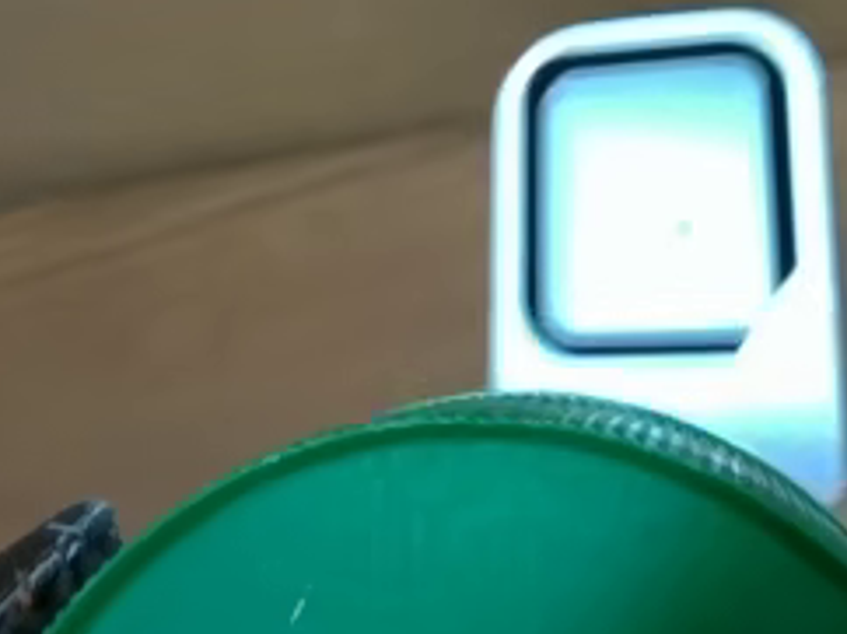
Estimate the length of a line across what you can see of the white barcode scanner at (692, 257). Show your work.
Physical size: about 8.8 cm
Endpoints: (495, 257), (834, 257)
Size in pixels = 834 - 495 = 339 px
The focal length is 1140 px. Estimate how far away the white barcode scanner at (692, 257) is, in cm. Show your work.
Distance = focal length * physical size / size in pixels = 1140 * 8.8 / 339 = 29.6 cm
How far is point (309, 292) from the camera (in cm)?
40.7
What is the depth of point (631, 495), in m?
0.070
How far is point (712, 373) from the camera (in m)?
0.279
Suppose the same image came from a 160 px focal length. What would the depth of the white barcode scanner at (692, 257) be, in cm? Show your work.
Distance = focal length * physical size / size in pixels = 160 * 8.8 / 339 = 4.2 cm
